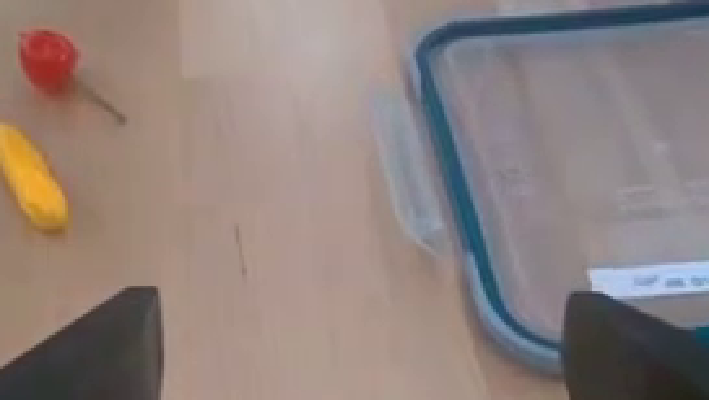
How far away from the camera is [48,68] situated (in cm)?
34.8

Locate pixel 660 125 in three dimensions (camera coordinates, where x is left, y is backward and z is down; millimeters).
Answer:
(-120, -346, -29)

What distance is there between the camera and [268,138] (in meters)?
0.343

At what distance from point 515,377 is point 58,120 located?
0.211 meters

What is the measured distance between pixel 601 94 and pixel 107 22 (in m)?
0.223

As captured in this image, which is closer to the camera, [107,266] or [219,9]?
[107,266]

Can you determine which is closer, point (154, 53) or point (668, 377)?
point (668, 377)

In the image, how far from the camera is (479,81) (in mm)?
360

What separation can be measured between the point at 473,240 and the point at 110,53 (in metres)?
0.189

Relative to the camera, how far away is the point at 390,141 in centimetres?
33.6

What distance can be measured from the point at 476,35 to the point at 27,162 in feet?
0.652

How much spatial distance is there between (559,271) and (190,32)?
0.198m

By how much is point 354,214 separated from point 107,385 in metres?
0.237

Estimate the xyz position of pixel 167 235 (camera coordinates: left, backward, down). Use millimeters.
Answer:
(70, -310, 13)

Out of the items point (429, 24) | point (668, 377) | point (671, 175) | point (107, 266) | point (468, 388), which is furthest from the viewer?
point (429, 24)

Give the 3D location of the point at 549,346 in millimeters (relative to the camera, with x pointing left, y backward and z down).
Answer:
(-61, -274, 47)

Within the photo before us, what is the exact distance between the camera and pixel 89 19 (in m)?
0.391

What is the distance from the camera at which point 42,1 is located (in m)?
0.400

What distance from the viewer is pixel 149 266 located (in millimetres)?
301

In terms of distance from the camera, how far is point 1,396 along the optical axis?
0.072 metres

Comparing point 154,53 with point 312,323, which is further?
point 154,53

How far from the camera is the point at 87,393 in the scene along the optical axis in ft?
0.253

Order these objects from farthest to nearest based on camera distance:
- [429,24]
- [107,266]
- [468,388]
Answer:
1. [429,24]
2. [107,266]
3. [468,388]
